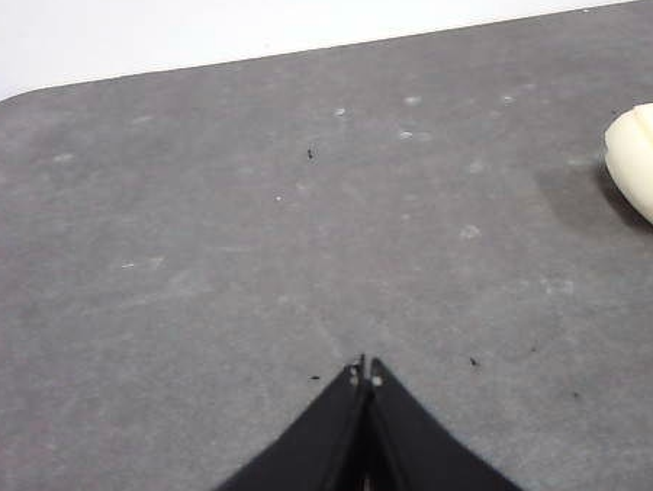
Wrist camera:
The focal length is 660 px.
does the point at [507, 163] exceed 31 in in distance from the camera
Nope.
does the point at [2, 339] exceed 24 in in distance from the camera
Nope.
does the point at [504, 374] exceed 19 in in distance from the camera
Nope.
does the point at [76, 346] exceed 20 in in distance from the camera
Nope.
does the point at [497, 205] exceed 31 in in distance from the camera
Nope.
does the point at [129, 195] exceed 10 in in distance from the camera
Yep.
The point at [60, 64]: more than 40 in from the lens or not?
Nope.
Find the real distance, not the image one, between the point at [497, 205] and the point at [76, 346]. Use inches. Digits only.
10
